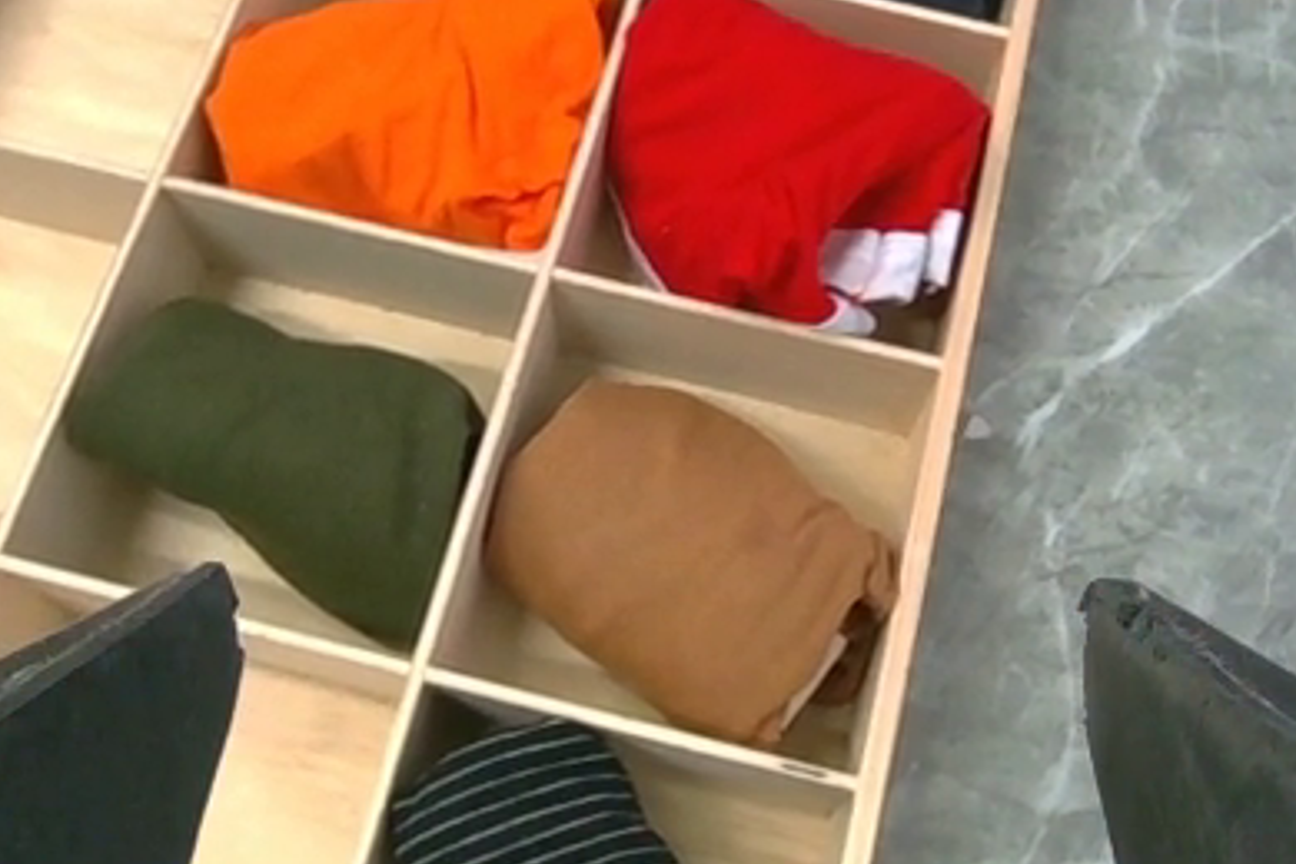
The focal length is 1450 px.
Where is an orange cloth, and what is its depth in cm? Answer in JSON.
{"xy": [400, 104], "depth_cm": 39.9}
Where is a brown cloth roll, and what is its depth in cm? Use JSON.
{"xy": [702, 569], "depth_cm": 35.6}
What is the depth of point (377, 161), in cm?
40.0
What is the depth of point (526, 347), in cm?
37.4
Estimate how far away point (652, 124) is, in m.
0.40
